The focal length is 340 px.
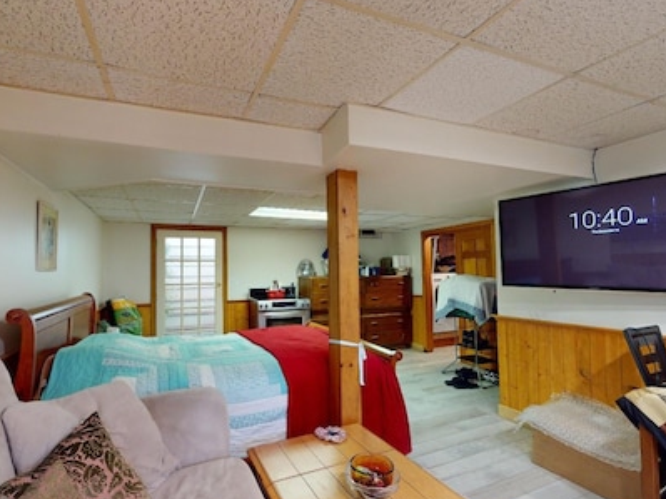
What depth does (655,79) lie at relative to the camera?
1.79 metres

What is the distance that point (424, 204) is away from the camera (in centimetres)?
349

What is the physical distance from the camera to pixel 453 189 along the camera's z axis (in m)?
2.92

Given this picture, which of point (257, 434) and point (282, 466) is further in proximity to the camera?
point (257, 434)

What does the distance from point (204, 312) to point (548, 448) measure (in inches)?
171

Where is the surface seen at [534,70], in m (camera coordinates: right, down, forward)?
(0.87, -0.79, 1.64)

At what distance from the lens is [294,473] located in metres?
1.50

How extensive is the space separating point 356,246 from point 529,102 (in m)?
1.19

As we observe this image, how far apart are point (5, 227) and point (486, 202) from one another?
3.93 metres

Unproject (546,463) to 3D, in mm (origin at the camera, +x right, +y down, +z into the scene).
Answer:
(1407, 1445, 2419)

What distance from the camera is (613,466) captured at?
2089 millimetres

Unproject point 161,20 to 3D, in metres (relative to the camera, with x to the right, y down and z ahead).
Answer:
(-0.61, -0.79, 1.16)

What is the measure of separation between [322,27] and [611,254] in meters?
2.32

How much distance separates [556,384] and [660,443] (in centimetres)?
138

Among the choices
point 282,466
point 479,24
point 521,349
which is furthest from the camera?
point 521,349

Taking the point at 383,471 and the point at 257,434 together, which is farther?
the point at 257,434

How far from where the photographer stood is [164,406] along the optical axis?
1.57 metres

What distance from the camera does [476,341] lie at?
4.34 meters

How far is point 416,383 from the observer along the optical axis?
165 inches

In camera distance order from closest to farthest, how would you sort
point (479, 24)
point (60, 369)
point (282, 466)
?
point (479, 24), point (282, 466), point (60, 369)

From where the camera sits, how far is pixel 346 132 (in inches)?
71.4

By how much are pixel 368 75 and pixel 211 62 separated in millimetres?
682

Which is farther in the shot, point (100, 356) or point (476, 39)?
point (100, 356)
